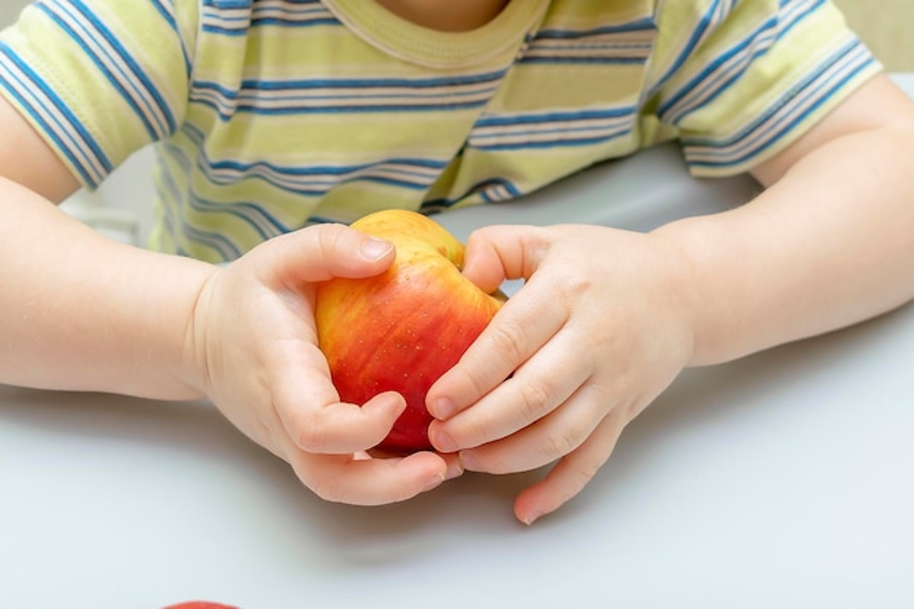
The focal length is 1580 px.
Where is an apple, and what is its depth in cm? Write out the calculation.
Location: (400, 320)
Edges: (380, 446), (427, 218)
Size in the image = sqrt((427 - 380)^2 + (446 - 218)^2) = 233 px
True size: about 6.6 cm
Depth = focal length * true size / size in the image = 1580 * 6.6 / 233 = 44.8 cm
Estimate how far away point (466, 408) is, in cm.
44.9
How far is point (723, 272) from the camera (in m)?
0.532
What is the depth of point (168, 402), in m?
0.519
